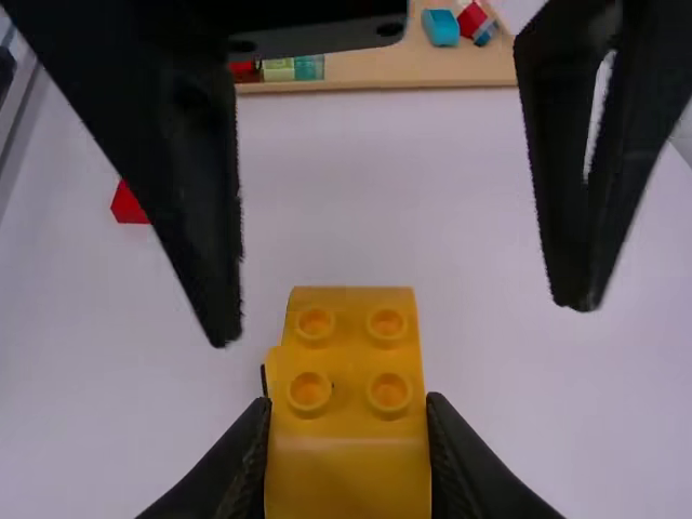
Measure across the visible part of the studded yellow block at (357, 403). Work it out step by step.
Real span ≈ 3.0 cm
Edge pixels: (273, 403), (424, 403)
Span in the image = 424 - 273 = 151 px
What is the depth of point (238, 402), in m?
0.278
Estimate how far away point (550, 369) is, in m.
0.311
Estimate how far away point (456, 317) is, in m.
0.327
